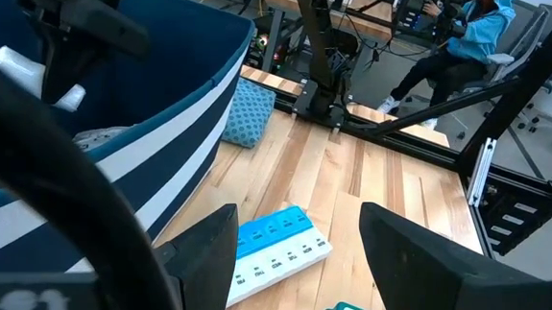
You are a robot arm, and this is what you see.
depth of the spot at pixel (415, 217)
58.7 centimetres.
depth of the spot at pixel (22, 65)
28.5 centimetres.
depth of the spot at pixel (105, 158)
17.1 centimetres.
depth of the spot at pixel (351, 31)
196.2 centimetres.
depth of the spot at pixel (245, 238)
41.7 centimetres.
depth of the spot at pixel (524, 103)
62.1 centimetres.
